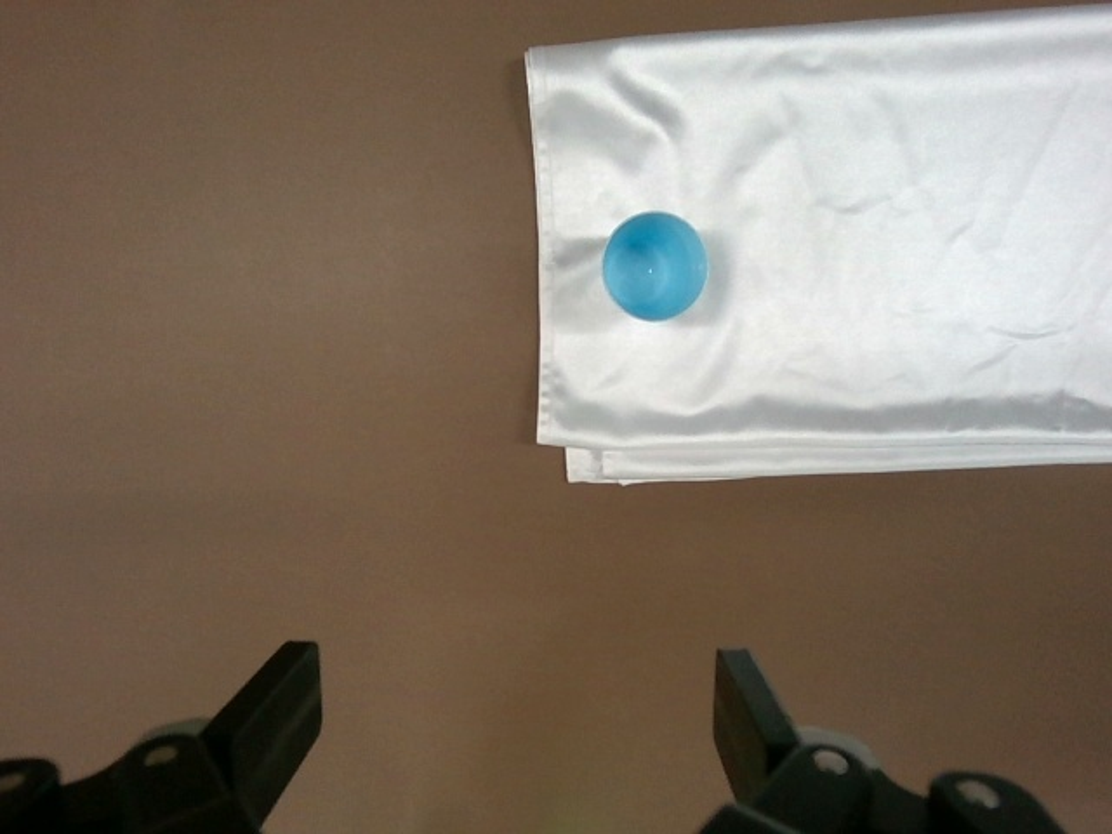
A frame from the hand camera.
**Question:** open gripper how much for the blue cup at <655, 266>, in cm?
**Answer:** about 7.5 centimetres

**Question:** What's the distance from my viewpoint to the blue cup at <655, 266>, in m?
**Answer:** about 0.465 metres

